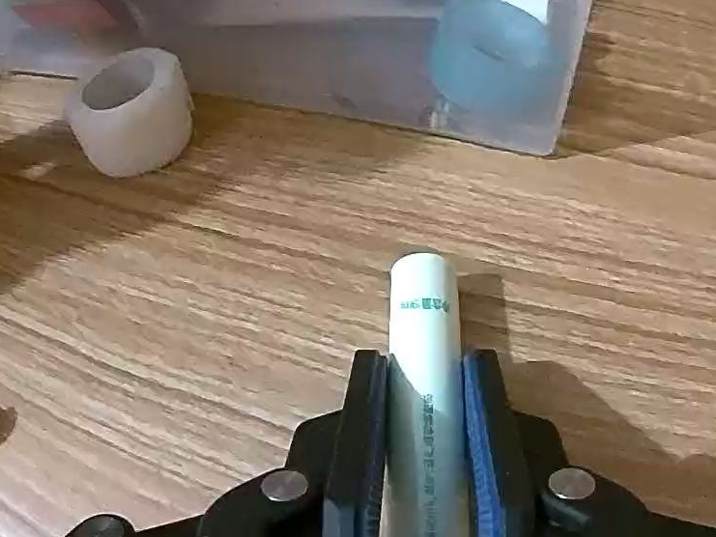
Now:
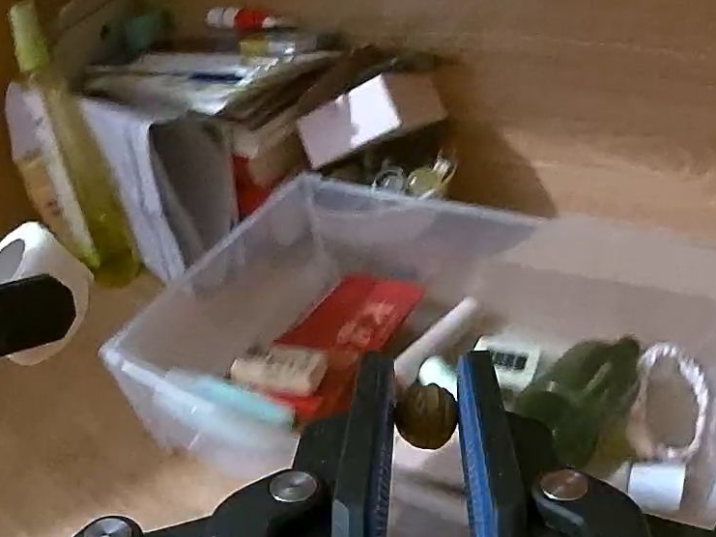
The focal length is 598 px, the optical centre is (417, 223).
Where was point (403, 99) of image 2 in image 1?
out of view
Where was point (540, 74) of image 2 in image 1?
out of view
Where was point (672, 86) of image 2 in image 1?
out of view
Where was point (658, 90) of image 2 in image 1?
out of view
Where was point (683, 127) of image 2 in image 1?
out of view
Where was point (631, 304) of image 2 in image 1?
out of view
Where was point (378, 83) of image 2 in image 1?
out of view
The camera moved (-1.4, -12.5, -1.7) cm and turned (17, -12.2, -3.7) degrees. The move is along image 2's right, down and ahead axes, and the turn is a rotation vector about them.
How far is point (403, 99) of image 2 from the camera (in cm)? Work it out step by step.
Same point in image 1: out of view, so can't triangulate
Estimated depth ≈ 35.8 cm
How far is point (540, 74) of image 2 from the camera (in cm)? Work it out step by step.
Same point in image 1: out of view, so can't triangulate
Estimated depth ≈ 36.4 cm
